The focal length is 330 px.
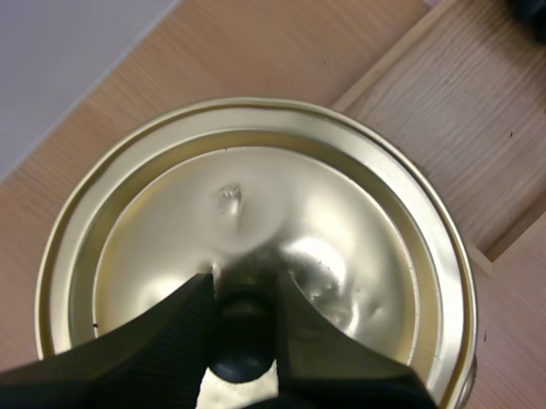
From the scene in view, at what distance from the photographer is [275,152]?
14.9 cm

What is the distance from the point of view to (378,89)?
244mm

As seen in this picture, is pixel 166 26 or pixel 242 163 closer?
pixel 242 163

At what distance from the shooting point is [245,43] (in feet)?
0.848

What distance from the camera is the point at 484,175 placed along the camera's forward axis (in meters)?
0.240

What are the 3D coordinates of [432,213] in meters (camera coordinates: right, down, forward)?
(0.067, 0.006, 0.143)

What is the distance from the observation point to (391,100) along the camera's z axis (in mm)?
244

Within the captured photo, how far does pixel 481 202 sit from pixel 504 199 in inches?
0.65

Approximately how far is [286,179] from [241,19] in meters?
0.177

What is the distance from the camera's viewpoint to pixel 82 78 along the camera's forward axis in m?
0.256

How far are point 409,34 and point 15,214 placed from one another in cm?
32.6

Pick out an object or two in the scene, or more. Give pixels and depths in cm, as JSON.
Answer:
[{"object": "dented lid", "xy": [281, 197], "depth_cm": 14.8}]

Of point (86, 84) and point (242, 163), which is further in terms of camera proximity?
point (86, 84)

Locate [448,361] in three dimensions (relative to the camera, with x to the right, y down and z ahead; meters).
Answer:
(0.078, 0.074, 0.151)

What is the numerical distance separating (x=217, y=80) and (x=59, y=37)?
0.132 metres

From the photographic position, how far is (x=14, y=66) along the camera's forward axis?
0.262m

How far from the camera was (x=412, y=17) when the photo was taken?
25.4 centimetres
